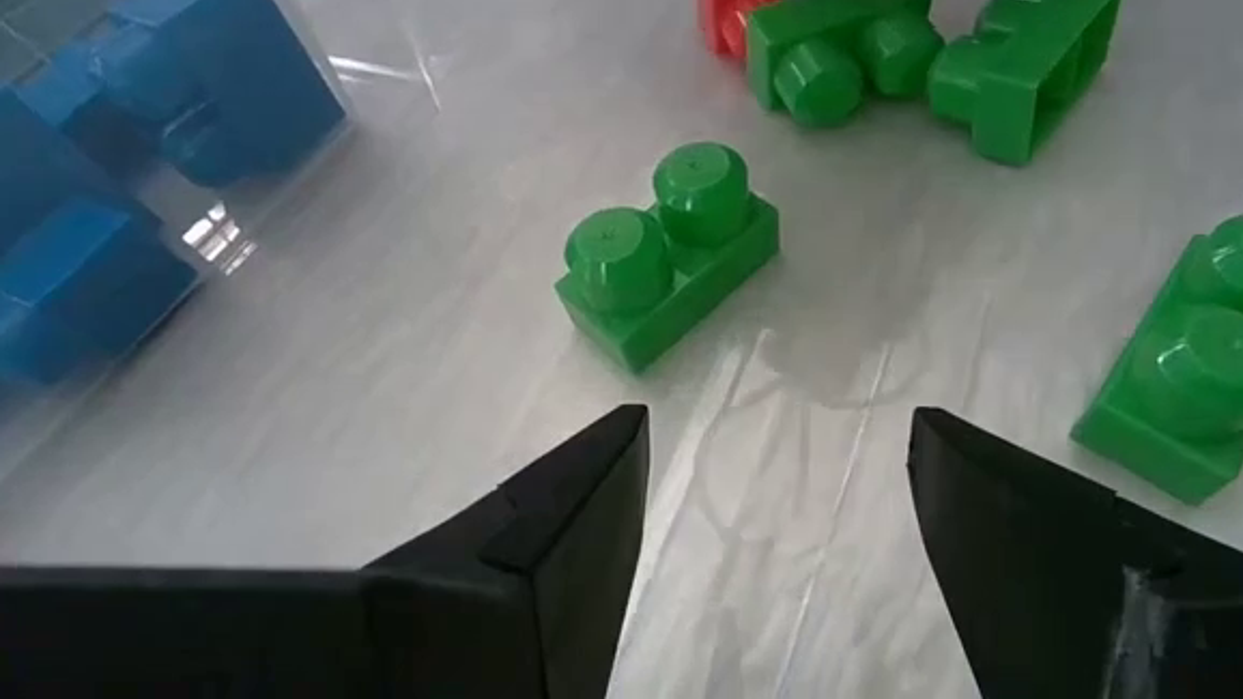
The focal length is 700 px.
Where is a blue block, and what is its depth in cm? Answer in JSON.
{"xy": [93, 278], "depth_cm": 21.5}
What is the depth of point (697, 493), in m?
0.184
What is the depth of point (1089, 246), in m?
0.210
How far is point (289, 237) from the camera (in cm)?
25.5
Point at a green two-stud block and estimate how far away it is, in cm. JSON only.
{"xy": [1011, 76], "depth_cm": 20.9}
